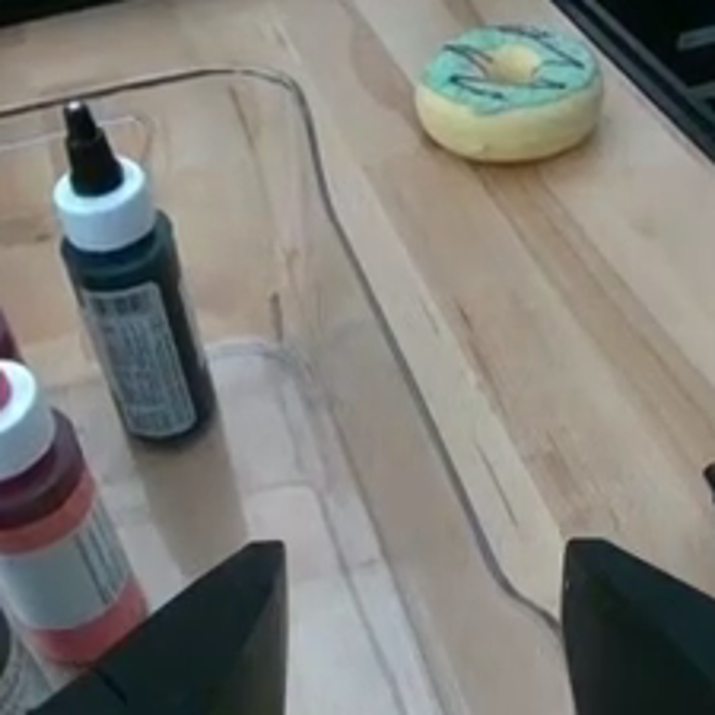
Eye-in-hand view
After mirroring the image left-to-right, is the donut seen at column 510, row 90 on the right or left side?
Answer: left
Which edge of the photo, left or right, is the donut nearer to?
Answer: right
